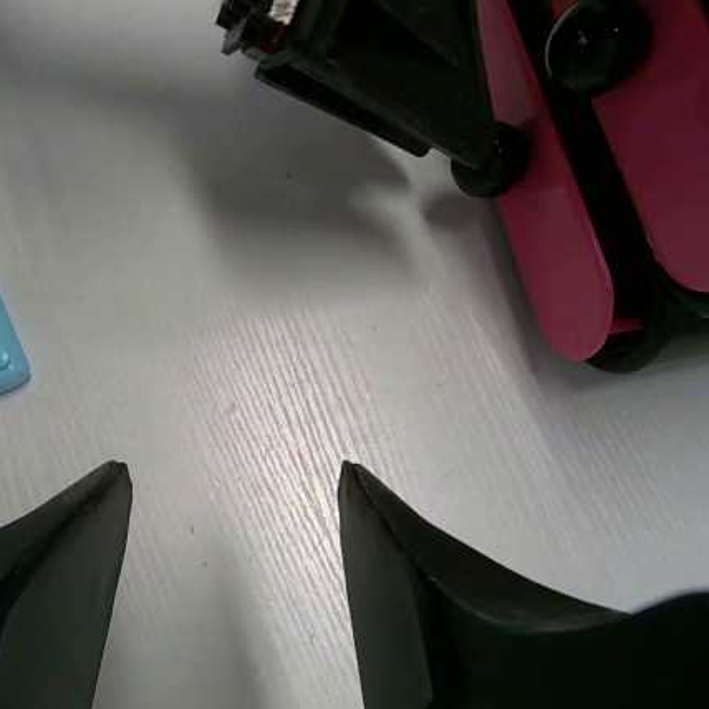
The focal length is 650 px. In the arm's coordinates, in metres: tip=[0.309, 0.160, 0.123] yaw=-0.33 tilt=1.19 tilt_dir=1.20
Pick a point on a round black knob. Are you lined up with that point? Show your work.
Round black knob: at (600, 40)
Spot straight below the gripper: (219, 531)
Error right in the picture ≈ 0.115 m
Error up in the picture ≈ 0.145 m
Picture right, in the arm's axes = (cos(yaw), sin(yaw)) = (cos(-0.33), sin(-0.33)) = (0.946, -0.324)
Picture up, in the arm's axes = (-sin(yaw), cos(yaw)) = (0.324, 0.946)
Move = error right · picture right + error up · picture up = 0.115 · (0.946, -0.324) + 0.145 · (0.324, 0.946) = (0.156, 0.100) m
New position = tip + move = (0.309, 0.160) + (0.156, 0.100) = (0.465, 0.260) m
Length of the move = √(0.156² + 0.100²) = 0.185 m
Lined up (within 0.02 m)? 0.185 ≥ 0.02, so no
